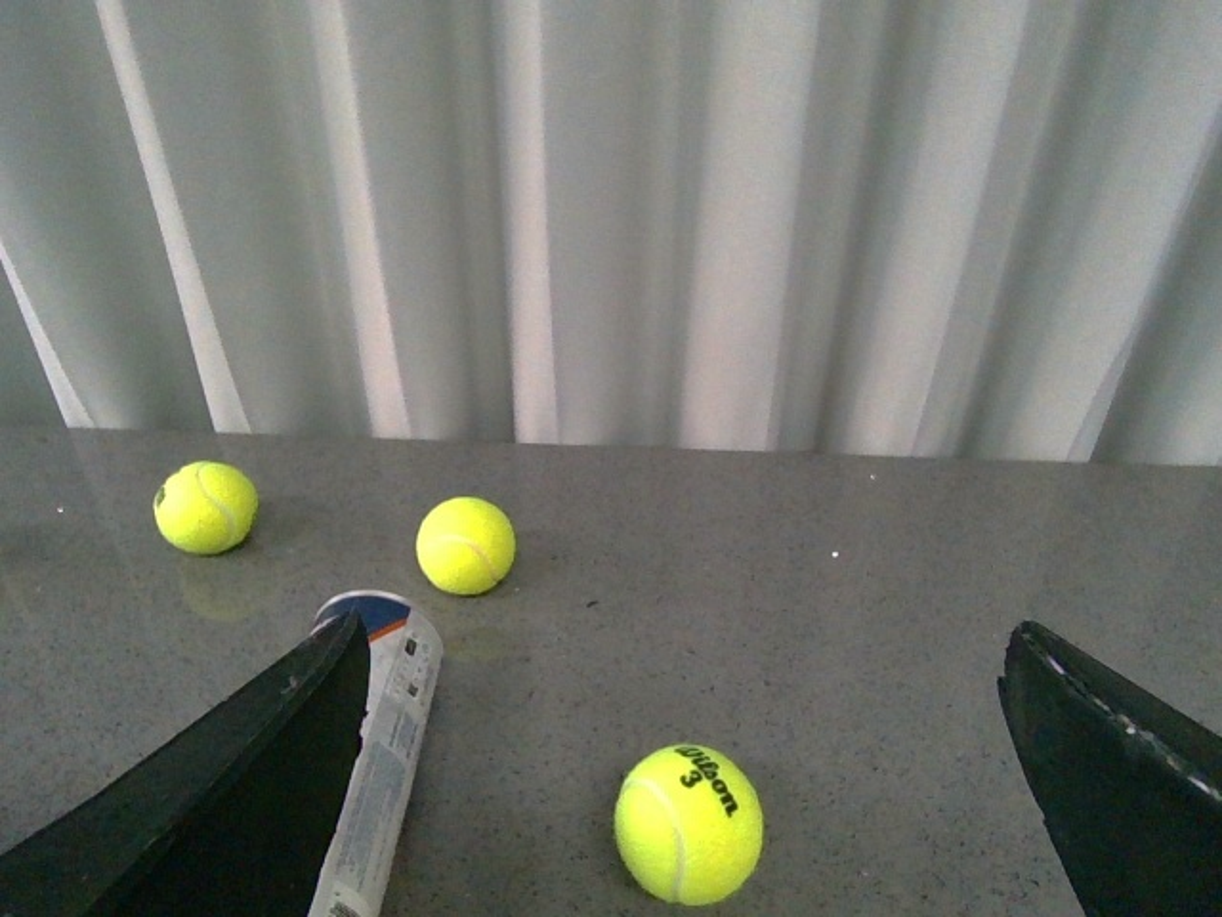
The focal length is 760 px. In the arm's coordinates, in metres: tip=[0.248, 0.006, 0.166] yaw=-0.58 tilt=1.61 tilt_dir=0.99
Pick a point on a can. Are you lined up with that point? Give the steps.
Can: pixel (379, 734)
Where the gripper would land if lowered straight down: below the picture
Error right in the picture ~ -0.121 m
Error up in the picture ~ 0.173 m
Picture right, in the arm's axes = (cos(yaw), sin(yaw)) = (cos(-0.58), sin(-0.58)) = (0.836, -0.548)
Picture up, in the arm's axes = (-sin(yaw), cos(yaw)) = (0.548, 0.836)
Move = error right * picture right + error up * picture up = -0.121 * (0.836, -0.548) + 0.173 * (0.548, 0.836) = (-0.006, 0.211) m
New position = tip + move = (0.248, 0.006) + (-0.006, 0.211) = (0.242, 0.217) m
Length of the move = sqrt((-0.006)**2 + 0.211**2) = 0.211 m
Lined up (within 0.02 m)? 0.211 >= 0.02, so no
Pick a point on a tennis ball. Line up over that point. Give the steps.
Tennis ball: pixel (688, 824)
Where the gripper would land if lowered straight down: below the picture
Error right in the picture ~ 0.020 m
Error up in the picture ~ 0.134 m
Picture right, in the arm's axes = (cos(yaw), sin(yaw)) = (cos(-0.58), sin(-0.58)) = (0.836, -0.548)
Picture up, in the arm's axes = (-sin(yaw), cos(yaw)) = (0.548, 0.836)
Move = error right * picture right + error up * picture up = 0.020 * (0.836, -0.548) + 0.134 * (0.548, 0.836) = (0.090, 0.101) m
New position = tip + move = (0.248, 0.006) + (0.090, 0.101) = (0.338, 0.107) m
Length of the move = sqrt(0.090**2 + 0.101**2) = 0.135 m
Lined up to begin with (within 0.02 m)? 0.135 >= 0.02, so no
